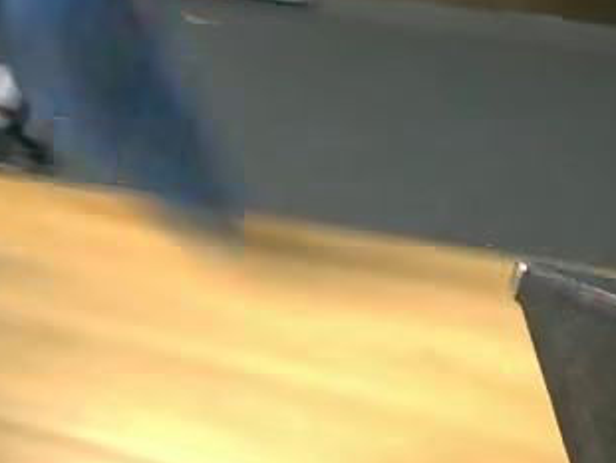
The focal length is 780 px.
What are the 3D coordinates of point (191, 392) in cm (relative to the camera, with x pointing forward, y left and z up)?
(30.5, 4.6, -6.3)

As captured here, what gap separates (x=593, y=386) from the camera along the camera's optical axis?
0.302 ft

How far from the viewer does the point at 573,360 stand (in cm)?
9.7

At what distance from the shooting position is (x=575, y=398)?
9.7 centimetres

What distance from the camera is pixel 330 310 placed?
0.316 metres

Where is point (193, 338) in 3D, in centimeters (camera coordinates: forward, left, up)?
(31.5, 4.7, -4.4)

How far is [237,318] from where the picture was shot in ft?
1.041

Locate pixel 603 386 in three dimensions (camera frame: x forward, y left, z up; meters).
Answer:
(0.090, -0.031, -0.017)

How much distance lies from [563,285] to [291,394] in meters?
0.212

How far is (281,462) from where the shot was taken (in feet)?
0.955

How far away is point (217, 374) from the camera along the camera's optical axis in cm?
30.7

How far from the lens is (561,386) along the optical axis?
0.332 ft

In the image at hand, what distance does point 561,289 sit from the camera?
0.101 meters
